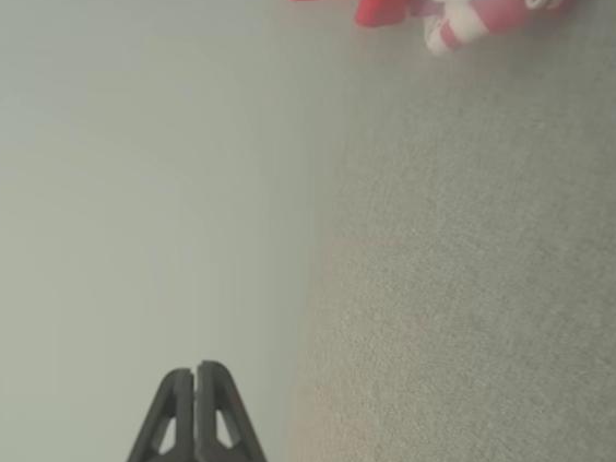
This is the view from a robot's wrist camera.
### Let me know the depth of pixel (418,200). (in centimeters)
The depth at pixel (418,200) is 26.1 centimetres.

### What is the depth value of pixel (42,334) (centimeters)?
Measured from the camera, pixel (42,334) is 69.0 centimetres away.

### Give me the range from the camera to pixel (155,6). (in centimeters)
The image puts pixel (155,6) at a depth of 63.7 centimetres.

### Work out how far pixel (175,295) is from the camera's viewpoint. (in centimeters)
The estimated depth of pixel (175,295) from the camera is 72.5 centimetres.

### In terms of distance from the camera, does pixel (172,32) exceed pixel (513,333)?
Yes.

